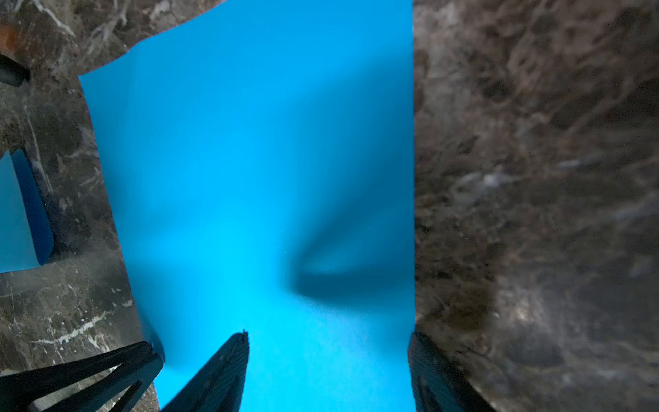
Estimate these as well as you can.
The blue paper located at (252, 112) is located 99 millimetres from the end effector's fingertips.
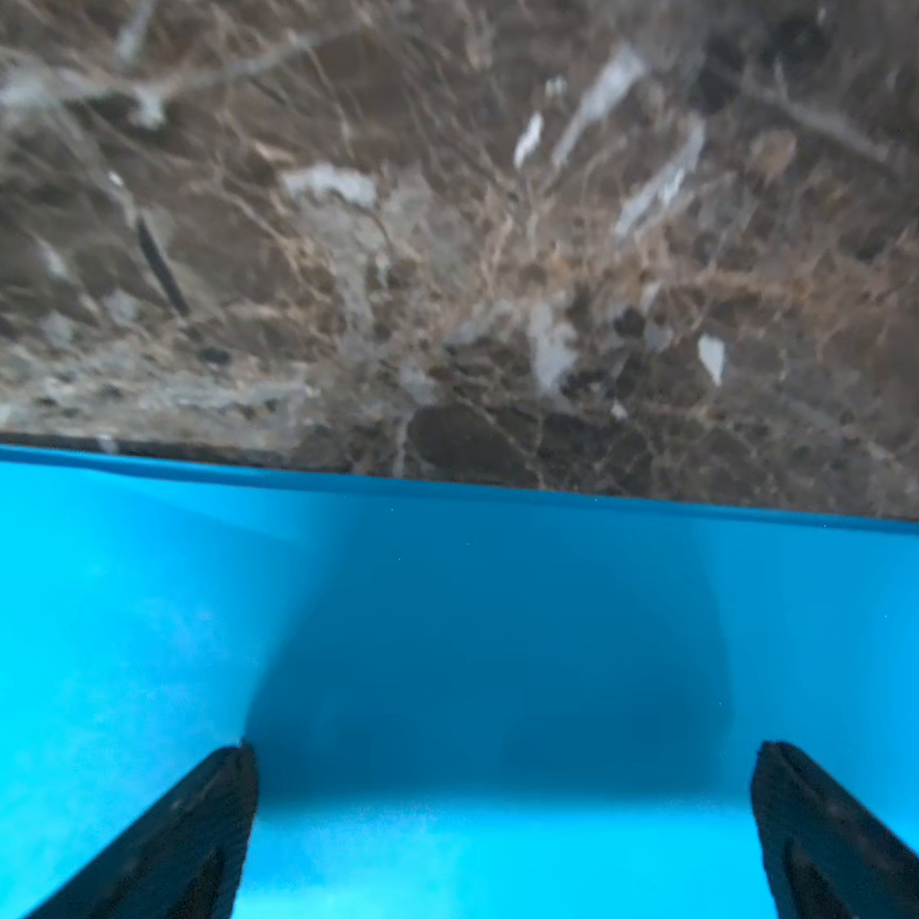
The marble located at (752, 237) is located 103 millimetres from the end effector's fingertips.
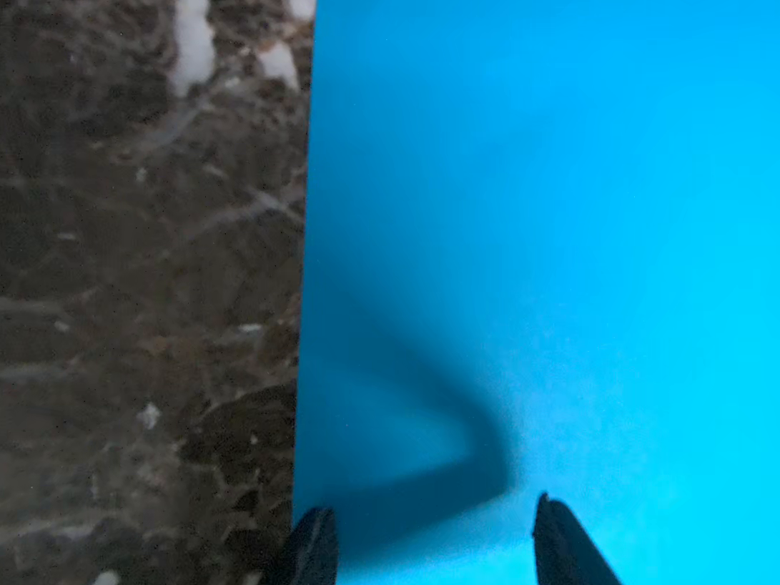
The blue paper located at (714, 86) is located 98 millimetres from the end effector's fingertips.
